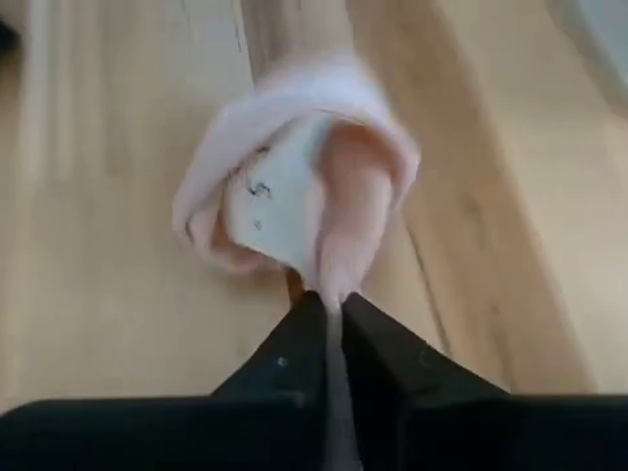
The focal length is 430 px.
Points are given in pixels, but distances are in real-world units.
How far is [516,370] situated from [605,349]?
0.102ft

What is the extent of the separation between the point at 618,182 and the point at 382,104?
9.3 cm

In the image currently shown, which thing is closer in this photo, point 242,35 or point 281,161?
point 281,161

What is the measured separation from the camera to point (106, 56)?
0.167 meters

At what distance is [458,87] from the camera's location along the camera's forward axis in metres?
0.174

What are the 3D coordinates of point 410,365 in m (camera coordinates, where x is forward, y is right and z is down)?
(0.068, 0.015, 0.021)

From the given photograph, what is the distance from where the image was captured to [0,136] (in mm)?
152

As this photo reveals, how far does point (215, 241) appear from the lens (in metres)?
0.129

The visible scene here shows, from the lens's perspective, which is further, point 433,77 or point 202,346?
point 433,77

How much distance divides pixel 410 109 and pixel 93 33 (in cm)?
13.4

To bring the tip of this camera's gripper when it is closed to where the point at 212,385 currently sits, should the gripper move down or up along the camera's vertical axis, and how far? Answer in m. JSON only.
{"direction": "down", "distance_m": 0.026}

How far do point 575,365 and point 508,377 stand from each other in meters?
0.023

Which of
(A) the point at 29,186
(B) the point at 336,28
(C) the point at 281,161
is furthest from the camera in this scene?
(B) the point at 336,28

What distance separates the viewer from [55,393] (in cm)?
12.2

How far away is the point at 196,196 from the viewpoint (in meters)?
0.122

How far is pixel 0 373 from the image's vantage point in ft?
0.405

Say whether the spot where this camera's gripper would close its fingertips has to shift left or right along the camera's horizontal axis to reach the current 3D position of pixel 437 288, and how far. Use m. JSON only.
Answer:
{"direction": "right", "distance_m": 0.034}

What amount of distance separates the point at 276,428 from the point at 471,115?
6.36 inches

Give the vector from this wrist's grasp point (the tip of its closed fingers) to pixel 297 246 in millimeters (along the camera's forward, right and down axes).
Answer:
(12, -11, -16)

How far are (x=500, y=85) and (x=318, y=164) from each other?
0.102m

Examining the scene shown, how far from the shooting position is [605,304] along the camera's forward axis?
144mm

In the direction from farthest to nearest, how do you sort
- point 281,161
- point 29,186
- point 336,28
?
1. point 336,28
2. point 29,186
3. point 281,161

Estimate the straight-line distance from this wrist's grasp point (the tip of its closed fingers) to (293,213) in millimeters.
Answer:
30

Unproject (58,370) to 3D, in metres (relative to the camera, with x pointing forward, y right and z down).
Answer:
(0.125, -0.078, 0.041)

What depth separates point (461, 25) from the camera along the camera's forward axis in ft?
0.611

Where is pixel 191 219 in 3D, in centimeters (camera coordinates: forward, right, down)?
(12.5, -3.7, -0.5)
